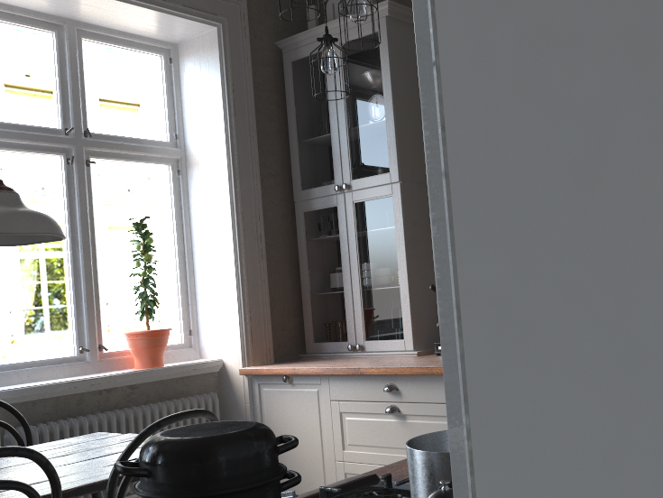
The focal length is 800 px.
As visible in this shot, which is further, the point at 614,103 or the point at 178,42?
the point at 178,42

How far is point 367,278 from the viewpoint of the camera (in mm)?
4426

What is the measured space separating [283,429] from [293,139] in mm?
1705

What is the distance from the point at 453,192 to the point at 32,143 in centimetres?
406

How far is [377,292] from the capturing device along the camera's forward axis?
4.38 m

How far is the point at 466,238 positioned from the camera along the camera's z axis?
0.40m

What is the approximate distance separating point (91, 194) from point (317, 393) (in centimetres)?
160

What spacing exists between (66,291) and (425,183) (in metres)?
4.86

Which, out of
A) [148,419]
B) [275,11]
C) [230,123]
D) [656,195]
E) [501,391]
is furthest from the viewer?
[275,11]

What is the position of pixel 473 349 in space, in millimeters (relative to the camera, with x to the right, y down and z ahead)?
(72, 51, 400)

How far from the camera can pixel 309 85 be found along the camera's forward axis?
472 cm

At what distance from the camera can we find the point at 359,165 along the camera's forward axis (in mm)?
4461

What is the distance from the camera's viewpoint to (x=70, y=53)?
4.31 m

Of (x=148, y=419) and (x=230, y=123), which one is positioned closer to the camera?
(x=148, y=419)

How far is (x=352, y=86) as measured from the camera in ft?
14.7

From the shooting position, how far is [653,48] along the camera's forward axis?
34 cm

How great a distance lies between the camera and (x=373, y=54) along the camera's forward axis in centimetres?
439

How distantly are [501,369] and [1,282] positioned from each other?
7875 mm

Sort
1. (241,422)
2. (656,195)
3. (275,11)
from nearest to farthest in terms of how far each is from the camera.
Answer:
1. (656,195)
2. (241,422)
3. (275,11)

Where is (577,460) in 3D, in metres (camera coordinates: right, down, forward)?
(0.11, 0.10, 0.36)

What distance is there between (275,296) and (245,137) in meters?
0.93

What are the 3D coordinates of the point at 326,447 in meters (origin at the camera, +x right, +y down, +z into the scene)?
(-0.02, 1.00, 4.01)

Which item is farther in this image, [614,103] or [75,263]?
[75,263]
